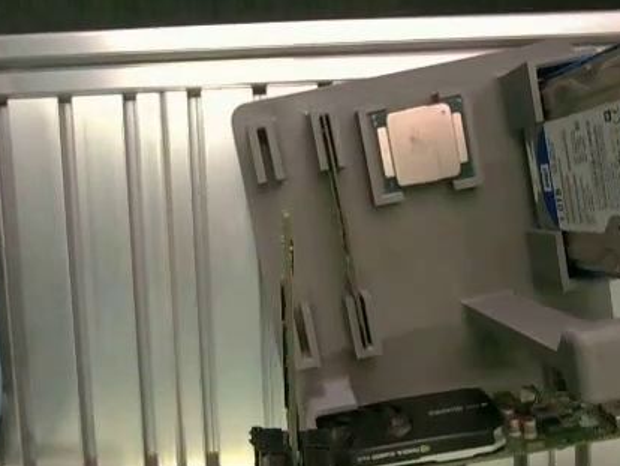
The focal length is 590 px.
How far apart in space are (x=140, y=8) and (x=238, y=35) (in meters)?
0.928

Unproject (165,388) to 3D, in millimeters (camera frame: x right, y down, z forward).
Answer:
(-92, 99, 364)

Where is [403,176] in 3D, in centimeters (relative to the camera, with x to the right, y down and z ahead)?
(5.3, -3.2, 34.6)

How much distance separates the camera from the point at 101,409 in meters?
0.361

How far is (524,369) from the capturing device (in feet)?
1.209

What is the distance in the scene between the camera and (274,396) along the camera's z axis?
370 millimetres

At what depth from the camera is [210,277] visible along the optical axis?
14.26 inches

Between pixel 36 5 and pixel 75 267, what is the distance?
3.320 feet

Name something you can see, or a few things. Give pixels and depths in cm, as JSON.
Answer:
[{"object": "CPU", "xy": [423, 147], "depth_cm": 34.6}, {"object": "graphics card", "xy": [435, 430], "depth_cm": 29.9}]

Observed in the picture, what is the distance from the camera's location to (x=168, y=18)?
118.0 centimetres

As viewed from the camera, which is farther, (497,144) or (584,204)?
(497,144)

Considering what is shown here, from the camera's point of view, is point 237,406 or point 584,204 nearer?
point 584,204

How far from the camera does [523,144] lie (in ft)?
1.191

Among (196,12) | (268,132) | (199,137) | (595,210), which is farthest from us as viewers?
(196,12)

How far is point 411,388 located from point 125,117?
9.53 inches

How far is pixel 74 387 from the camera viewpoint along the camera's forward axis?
36.0cm

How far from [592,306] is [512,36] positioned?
0.170m

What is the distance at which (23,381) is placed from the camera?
1.171 feet
